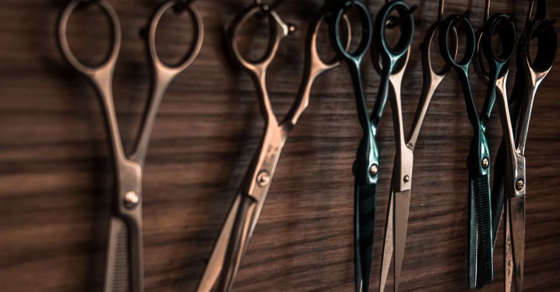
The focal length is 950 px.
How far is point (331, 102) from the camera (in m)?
0.54
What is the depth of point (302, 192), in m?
0.54
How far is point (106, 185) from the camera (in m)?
0.47
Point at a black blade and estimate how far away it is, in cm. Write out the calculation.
Pixel: (364, 234)
Edges: (362, 291), (365, 185)
Span in pixels = √((365 - 362)² + (291 - 185)²) = 106 px
True span ≈ 5.8 cm
Distance = focal length · true span / span in pixels = 950 · 5.8 / 106 = 52.0 cm
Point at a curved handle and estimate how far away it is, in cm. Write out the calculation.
Pixel: (311, 72)
Edges: (288, 130), (344, 16)
Span in pixels = √((344 - 288)² + (130 - 16)²) = 127 px
True span ≈ 6.8 cm
Distance = focal length · true span / span in pixels = 950 · 6.8 / 127 = 50.9 cm
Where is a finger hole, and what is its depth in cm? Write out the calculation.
Pixel: (255, 36)
Edges: (250, 62), (260, 6)
Span in pixels = √((260 - 250)² + (62 - 6)²) = 57 px
True span ≈ 3.0 cm
Distance = focal length · true span / span in pixels = 950 · 3.0 / 57 = 50.0 cm
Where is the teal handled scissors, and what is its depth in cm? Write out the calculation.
Pixel: (475, 156)
Edges: (459, 15), (486, 281)
Span in pixels = √((486 - 459)² + (281 - 15)²) = 267 px
True span ≈ 15.7 cm
Distance = focal length · true span / span in pixels = 950 · 15.7 / 267 = 55.9 cm
